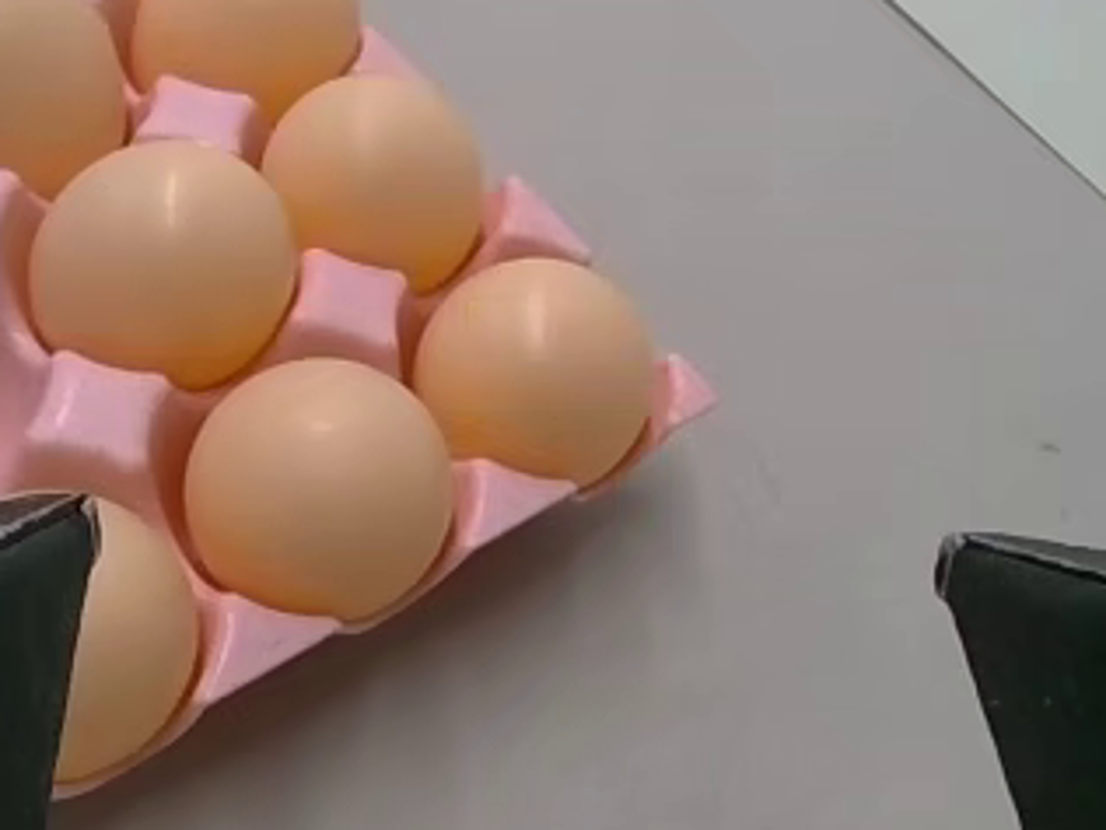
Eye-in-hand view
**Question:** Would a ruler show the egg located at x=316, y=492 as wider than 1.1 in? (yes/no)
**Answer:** yes

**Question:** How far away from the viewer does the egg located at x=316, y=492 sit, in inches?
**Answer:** 7.6 in

